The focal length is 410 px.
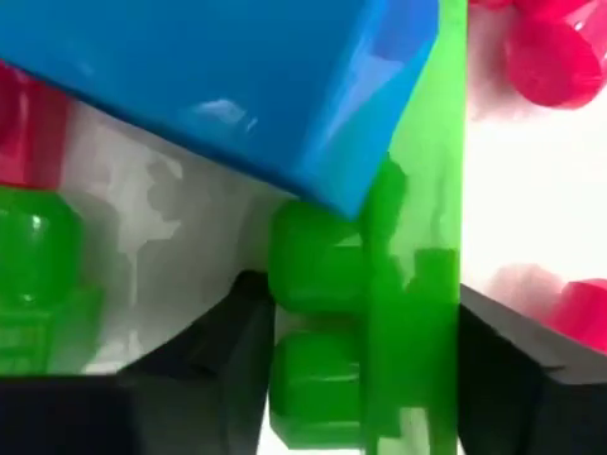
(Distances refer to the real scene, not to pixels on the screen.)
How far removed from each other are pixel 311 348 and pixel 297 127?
50 mm

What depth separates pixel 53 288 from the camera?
0.083 m

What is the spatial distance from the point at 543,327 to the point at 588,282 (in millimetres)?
38

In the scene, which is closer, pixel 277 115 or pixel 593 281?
pixel 277 115

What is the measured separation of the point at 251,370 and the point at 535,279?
9.0cm

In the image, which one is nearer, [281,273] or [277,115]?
[277,115]

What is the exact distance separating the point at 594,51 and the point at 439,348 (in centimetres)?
7.2

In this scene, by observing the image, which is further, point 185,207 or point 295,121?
point 185,207

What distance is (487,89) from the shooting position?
4.45 inches

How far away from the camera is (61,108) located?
0.306ft

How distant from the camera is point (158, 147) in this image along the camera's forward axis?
99mm

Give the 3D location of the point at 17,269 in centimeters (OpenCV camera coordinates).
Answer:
(-5.5, 0.8, 7.9)

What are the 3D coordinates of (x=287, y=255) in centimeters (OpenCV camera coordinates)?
(-0.3, 0.6, 8.5)

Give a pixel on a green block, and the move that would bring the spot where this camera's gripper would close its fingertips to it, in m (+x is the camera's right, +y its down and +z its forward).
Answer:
(374, 331), offset (0.003, 0.002, -0.026)

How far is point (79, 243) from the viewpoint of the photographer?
91 mm

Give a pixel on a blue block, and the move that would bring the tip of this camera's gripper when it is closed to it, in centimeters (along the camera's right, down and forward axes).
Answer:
(220,76), offset (-2.4, -4.2, -4.8)

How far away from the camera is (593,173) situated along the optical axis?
0.121m

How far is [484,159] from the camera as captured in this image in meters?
0.115

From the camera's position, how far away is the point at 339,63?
61 millimetres
